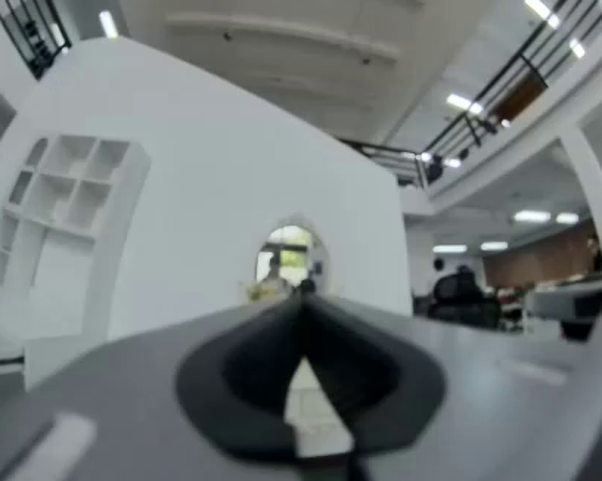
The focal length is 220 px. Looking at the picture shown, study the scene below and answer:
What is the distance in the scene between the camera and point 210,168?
4.625 feet

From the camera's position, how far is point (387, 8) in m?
2.750

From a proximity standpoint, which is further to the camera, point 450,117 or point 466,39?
point 450,117

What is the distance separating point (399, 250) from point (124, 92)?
105.60 inches

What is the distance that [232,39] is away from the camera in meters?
3.433

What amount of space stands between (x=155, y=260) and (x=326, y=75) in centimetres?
537.4

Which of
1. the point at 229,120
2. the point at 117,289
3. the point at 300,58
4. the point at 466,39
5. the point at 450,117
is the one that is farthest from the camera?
the point at 450,117

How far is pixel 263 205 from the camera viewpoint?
142.5 cm

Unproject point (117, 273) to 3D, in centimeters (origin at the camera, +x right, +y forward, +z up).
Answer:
(-109.3, 114.7, -25.4)

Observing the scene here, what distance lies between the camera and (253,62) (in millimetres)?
4018

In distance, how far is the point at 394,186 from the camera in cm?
167.3

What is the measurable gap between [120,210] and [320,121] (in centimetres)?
594.7

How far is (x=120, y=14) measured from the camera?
1.882 metres

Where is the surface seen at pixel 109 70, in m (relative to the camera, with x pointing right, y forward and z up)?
(-2.006, 1.403, 1.612)

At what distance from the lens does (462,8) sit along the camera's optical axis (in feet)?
6.851

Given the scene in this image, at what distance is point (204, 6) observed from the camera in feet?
8.920

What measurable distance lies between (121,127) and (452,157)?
17.674ft

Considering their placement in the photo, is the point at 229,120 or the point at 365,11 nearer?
the point at 229,120

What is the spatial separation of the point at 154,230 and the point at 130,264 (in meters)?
0.253

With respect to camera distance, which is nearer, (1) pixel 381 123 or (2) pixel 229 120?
(2) pixel 229 120

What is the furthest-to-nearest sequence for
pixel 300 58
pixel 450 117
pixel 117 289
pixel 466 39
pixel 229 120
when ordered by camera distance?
pixel 450 117 > pixel 300 58 > pixel 466 39 > pixel 229 120 > pixel 117 289

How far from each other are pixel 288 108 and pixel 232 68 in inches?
74.01

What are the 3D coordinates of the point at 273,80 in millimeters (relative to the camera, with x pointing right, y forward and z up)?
(-688, 4511, 3895)
